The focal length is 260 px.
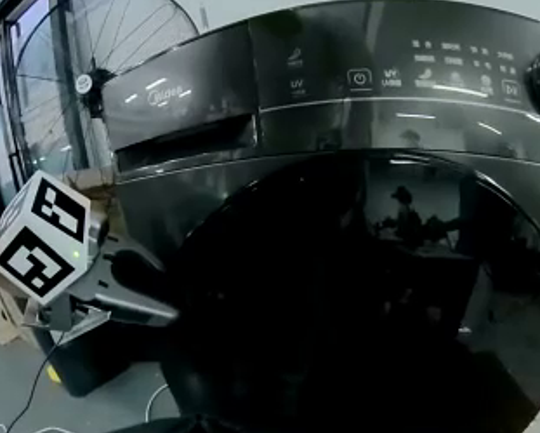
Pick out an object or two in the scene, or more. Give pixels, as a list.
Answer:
- door (368, 313)

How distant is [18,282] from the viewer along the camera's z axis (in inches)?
5.78

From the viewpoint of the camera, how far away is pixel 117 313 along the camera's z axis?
8.29 inches

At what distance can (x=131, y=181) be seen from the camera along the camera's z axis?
0.308 meters

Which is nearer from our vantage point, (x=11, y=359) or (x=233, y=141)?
(x=233, y=141)

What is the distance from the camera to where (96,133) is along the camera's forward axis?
1548 mm

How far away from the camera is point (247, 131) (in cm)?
25.7

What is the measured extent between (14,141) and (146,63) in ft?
8.537

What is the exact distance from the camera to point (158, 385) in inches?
30.80

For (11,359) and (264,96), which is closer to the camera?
(264,96)

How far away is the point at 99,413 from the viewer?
0.607 m

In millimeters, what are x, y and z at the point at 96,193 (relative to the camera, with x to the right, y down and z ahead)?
(-852, -156, 1157)

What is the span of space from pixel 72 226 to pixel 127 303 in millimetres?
89

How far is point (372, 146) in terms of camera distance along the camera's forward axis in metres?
0.231

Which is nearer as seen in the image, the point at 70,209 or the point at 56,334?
the point at 70,209

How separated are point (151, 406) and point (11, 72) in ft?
9.629

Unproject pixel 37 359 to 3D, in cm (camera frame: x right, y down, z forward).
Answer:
(-109.1, 63.3, 79.7)

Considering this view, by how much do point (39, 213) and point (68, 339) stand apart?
78.4 cm
